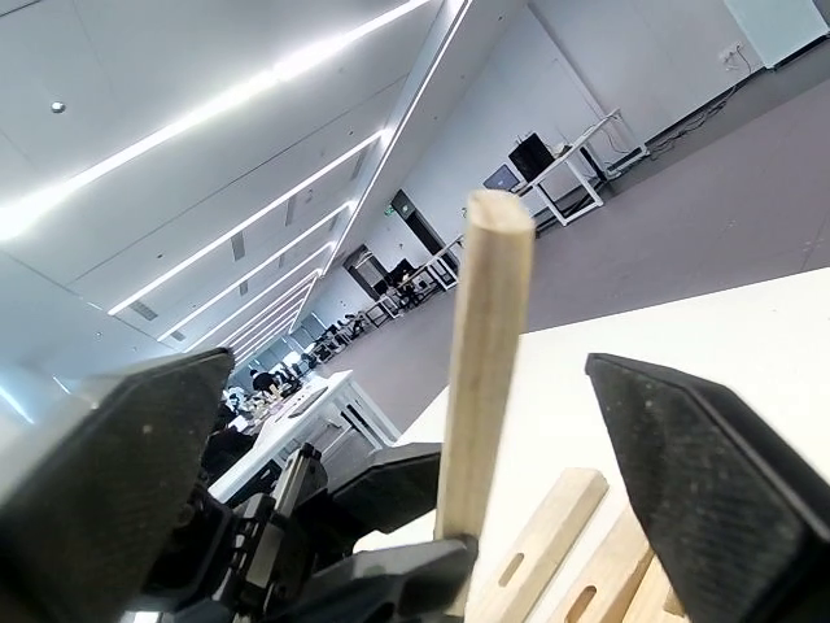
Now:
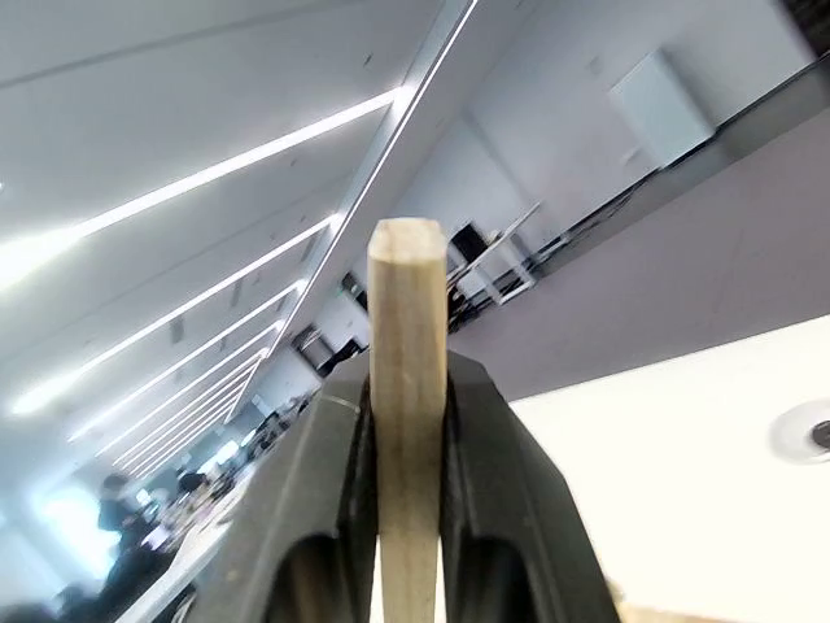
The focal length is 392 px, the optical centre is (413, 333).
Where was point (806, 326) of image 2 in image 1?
out of view
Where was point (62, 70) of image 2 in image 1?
out of view
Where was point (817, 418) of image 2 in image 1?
out of view
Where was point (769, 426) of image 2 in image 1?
out of view
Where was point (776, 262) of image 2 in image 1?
out of view
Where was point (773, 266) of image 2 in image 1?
out of view
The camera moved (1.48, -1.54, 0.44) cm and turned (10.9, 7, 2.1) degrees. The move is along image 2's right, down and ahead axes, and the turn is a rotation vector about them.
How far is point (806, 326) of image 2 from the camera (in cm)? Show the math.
In image 1: out of view, so can't triangulate
Estimated depth ≈ 34.2 cm
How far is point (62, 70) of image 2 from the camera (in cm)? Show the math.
In image 1: out of view, so can't triangulate
Estimated depth ≈ 142.8 cm
